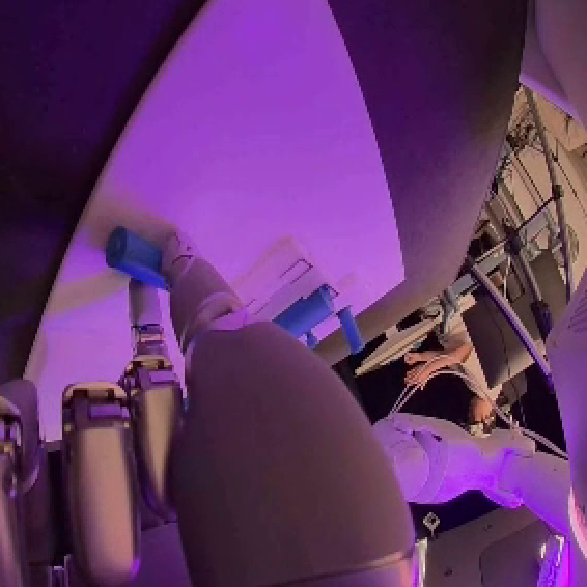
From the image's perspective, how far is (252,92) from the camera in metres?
0.092

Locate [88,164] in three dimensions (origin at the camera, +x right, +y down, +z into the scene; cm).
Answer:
(-6.5, -3.9, 7.5)

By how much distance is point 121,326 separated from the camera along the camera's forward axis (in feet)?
0.477

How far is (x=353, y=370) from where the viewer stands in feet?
7.581

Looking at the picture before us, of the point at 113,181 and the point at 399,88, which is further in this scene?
the point at 399,88

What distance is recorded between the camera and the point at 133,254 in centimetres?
9.9

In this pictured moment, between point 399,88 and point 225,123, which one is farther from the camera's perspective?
point 399,88

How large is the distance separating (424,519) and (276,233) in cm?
315.7

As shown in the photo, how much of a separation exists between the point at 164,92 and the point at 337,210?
0.124 m

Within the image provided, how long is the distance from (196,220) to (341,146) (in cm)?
7.7

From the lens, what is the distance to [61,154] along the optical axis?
0.066 meters

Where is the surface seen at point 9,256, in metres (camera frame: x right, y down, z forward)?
(-0.107, -0.018, 0.071)

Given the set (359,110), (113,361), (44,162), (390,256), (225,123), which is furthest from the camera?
(390,256)

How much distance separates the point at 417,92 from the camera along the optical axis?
140mm

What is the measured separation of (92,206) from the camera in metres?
0.083

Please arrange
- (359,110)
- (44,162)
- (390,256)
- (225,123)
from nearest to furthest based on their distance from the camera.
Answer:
(44,162) → (225,123) → (359,110) → (390,256)

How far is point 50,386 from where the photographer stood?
0.142 metres

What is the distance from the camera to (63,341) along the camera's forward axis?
12.1cm

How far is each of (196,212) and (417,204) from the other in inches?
7.90

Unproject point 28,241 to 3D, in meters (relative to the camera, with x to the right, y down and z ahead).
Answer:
(-0.098, -0.022, 0.075)

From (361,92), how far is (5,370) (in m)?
0.231

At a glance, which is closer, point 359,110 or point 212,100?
point 212,100

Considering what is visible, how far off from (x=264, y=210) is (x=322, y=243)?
0.068m
